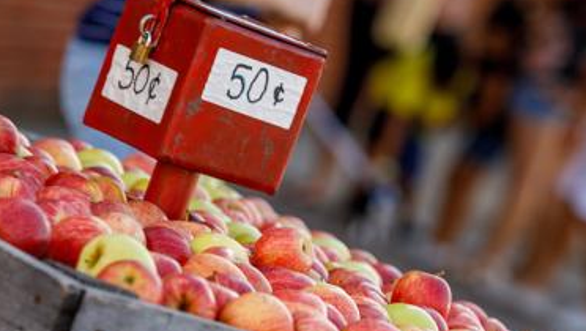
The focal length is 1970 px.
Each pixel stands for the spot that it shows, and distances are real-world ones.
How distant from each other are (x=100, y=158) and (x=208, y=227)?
48cm

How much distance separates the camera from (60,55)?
1066 cm

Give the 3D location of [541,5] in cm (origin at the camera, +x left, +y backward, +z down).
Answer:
(-145, -1153, -94)

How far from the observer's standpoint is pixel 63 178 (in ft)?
10.8

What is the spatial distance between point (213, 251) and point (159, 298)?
1.26ft

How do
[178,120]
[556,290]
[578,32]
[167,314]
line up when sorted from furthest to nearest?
1. [556,290]
2. [578,32]
3. [178,120]
4. [167,314]

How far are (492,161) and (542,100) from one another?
557mm

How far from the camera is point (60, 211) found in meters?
3.03

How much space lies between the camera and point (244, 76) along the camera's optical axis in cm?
319

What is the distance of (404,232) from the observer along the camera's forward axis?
12.3m

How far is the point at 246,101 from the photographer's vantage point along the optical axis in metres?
3.23

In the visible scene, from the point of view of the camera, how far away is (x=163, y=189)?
335cm

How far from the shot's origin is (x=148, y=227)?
10.4ft

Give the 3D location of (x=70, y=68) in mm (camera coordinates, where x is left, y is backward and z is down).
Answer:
(559, -4965, -243)

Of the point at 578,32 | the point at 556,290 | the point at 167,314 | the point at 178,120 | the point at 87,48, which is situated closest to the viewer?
the point at 167,314

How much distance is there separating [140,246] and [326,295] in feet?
1.36

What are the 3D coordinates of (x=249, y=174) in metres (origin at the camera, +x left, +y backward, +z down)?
(0.07, -3.29, 0.01)

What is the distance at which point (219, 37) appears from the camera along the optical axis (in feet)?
10.2

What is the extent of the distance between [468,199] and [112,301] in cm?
951

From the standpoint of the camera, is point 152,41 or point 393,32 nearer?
point 152,41

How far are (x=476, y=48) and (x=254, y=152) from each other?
8950 millimetres

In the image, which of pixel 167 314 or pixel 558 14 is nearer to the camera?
pixel 167 314

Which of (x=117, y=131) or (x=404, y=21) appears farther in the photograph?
(x=404, y=21)
